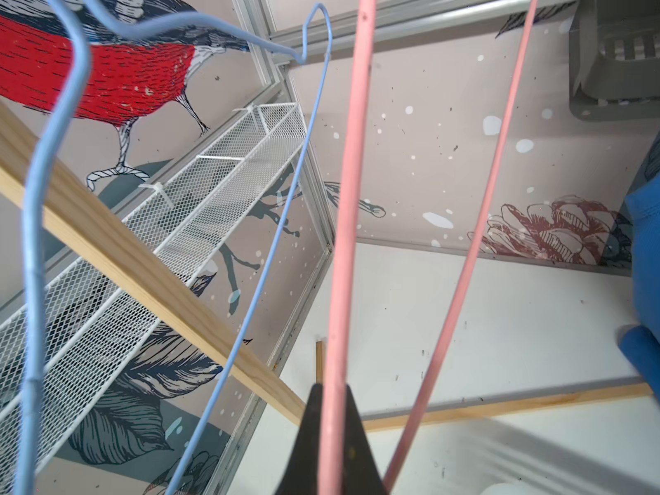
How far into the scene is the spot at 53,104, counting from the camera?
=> Roughly 0.250 meters.
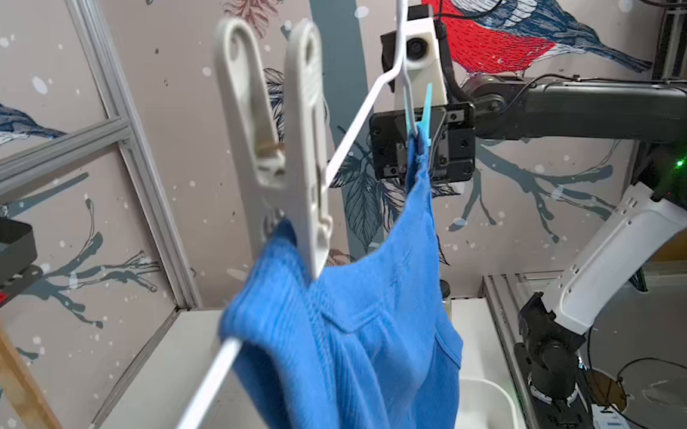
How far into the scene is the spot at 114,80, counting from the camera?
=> Roughly 0.810 meters.
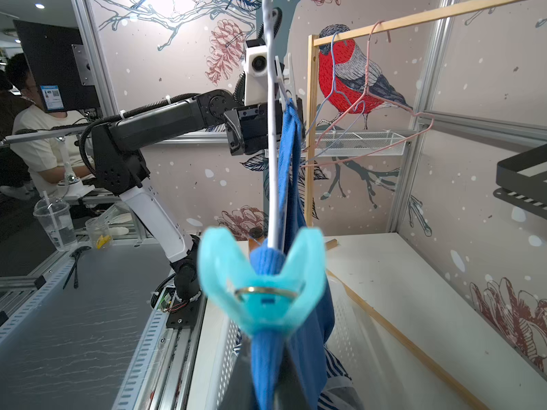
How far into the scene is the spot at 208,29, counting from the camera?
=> Roughly 0.659 meters.
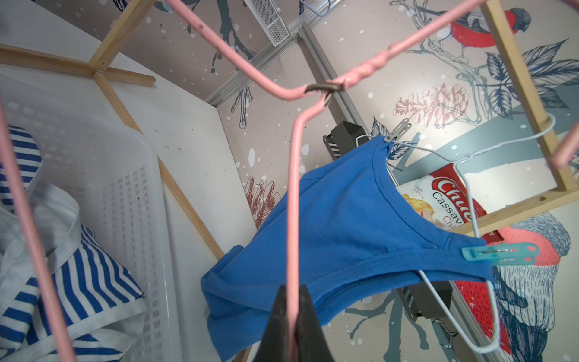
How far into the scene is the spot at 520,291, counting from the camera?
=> Roughly 0.432 meters.
